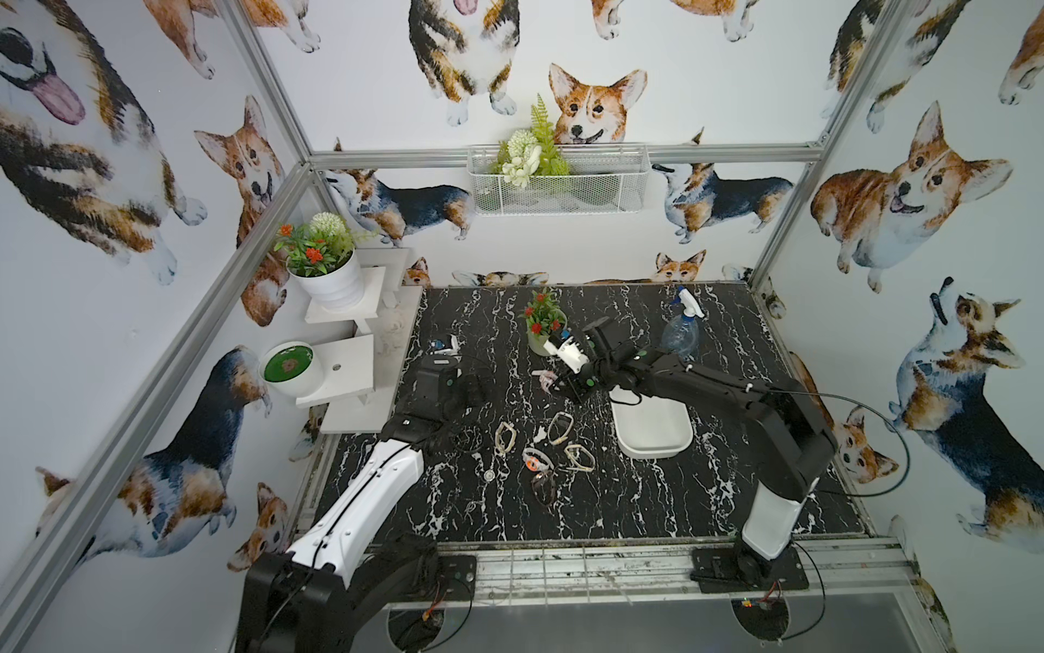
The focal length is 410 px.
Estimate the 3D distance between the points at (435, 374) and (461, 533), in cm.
39.3
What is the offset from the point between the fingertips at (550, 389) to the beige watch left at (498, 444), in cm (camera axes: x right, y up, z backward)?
-11.6, -12.9, -3.5
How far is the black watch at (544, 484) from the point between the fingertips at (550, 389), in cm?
20.0
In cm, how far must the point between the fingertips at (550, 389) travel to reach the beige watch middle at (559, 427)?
12.2
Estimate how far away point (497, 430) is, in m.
0.933
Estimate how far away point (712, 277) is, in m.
1.287
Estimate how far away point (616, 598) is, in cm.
74.3
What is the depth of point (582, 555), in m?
0.785
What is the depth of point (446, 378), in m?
0.636
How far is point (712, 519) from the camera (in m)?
0.821
